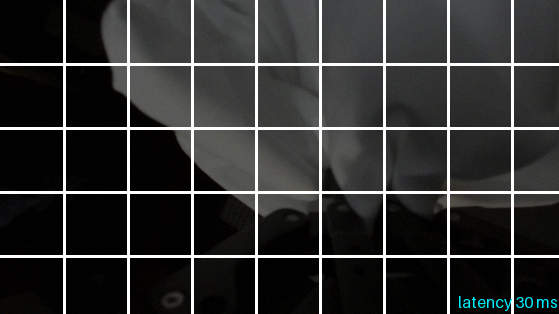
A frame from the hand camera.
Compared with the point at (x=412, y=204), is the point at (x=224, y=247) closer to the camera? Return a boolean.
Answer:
True
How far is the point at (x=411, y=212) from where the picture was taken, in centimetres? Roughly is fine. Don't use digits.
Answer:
Thirteen centimetres
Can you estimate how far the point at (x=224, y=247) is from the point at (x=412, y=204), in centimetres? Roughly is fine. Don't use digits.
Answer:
Seven centimetres
